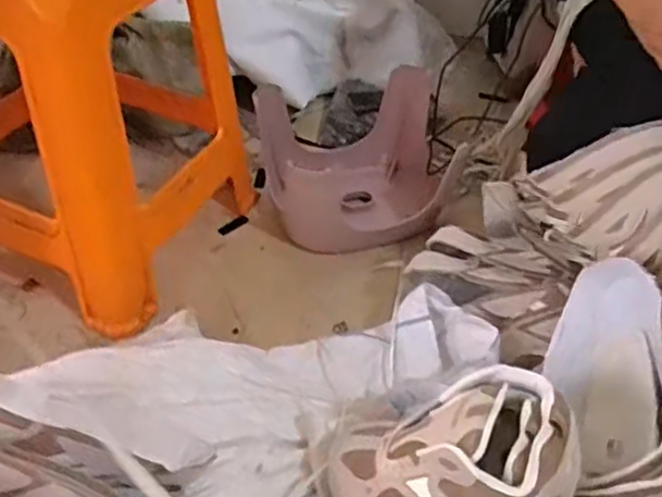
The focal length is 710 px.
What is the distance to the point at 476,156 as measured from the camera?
4.076 ft

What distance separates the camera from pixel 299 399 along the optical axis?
85.5 cm

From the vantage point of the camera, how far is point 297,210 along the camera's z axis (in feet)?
3.461

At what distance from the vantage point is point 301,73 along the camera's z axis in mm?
1288

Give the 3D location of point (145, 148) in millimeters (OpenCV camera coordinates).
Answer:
(-331, -178, 1258)

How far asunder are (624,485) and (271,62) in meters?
0.943

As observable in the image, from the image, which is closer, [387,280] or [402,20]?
[387,280]

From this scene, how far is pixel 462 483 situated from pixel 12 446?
36.0 cm

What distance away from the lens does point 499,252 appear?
0.908 metres

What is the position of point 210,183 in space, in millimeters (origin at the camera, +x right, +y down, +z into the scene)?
(-172, -93, 1008)

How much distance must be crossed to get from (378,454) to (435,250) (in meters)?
0.362

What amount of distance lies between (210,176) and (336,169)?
10.24 inches

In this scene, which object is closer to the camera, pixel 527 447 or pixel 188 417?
pixel 527 447

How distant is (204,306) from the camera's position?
1.015 m

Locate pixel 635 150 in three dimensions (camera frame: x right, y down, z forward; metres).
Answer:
(0.326, -0.105, 0.756)

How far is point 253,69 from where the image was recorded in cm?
128.4

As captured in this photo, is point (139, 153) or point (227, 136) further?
point (139, 153)

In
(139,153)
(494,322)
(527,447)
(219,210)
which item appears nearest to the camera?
(527,447)

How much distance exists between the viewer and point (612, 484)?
1.988 ft

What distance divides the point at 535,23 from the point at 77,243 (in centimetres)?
90.3

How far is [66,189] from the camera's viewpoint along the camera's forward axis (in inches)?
32.90

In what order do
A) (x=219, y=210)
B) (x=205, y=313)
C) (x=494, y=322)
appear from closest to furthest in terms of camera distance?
(x=494, y=322) < (x=205, y=313) < (x=219, y=210)

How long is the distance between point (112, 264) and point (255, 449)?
0.321 m
